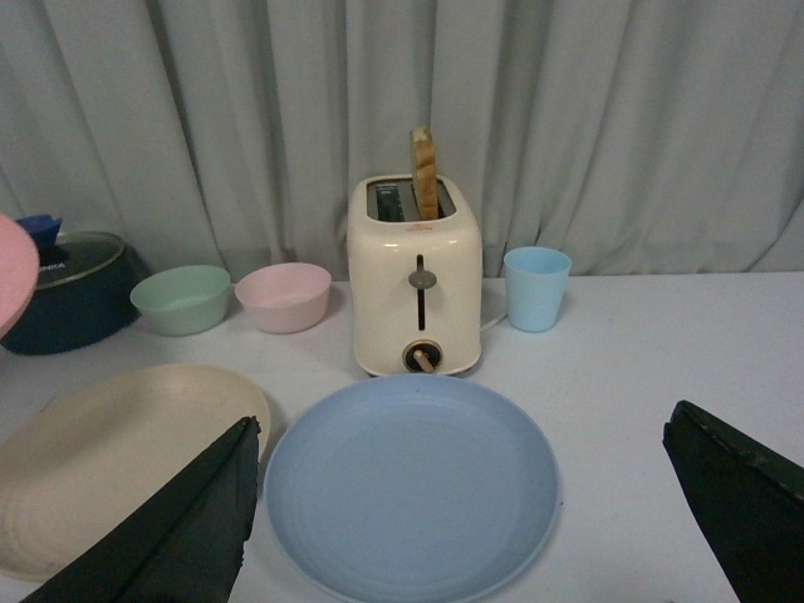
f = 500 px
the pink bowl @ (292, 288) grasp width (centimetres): 11
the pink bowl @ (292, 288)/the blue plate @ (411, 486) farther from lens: pink bowl
